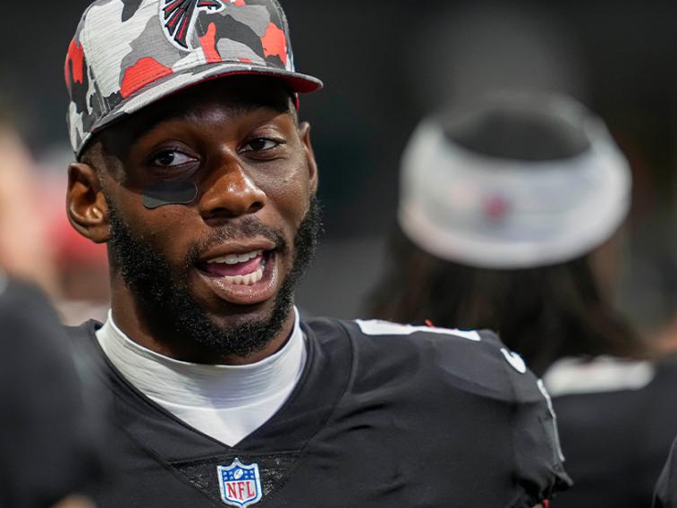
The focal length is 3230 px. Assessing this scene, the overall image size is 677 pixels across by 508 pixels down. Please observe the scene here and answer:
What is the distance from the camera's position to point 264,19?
5654mm

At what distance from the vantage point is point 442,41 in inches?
1004

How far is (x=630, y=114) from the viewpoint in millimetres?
26019

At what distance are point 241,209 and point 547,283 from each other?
2572mm

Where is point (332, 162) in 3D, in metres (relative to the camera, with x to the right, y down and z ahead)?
(-0.05, -0.69, 24.28)

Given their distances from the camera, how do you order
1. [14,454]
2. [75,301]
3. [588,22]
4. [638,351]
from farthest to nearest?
[588,22] → [75,301] → [638,351] → [14,454]

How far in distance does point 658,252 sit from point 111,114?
58.8ft

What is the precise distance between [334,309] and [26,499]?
57.5 feet

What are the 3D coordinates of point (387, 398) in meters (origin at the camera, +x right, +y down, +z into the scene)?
(0.09, 0.26, 5.74)

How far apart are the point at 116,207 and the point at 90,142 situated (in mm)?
146

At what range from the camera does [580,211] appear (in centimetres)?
814

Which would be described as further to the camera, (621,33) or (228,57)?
(621,33)

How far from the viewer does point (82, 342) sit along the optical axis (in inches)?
231

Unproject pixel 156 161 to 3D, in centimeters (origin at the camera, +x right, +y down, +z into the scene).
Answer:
(-31, -16, 554)

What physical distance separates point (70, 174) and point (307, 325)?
0.56 metres

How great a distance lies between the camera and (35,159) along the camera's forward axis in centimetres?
1968

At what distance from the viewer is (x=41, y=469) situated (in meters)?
3.81

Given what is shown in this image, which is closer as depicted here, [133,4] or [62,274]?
[133,4]

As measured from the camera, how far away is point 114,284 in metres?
5.82

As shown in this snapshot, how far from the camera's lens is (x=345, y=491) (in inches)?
217

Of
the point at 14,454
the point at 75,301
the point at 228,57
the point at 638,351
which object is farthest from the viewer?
the point at 75,301

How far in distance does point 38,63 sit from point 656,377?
57.7 ft

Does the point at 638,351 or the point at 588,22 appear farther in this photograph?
the point at 588,22
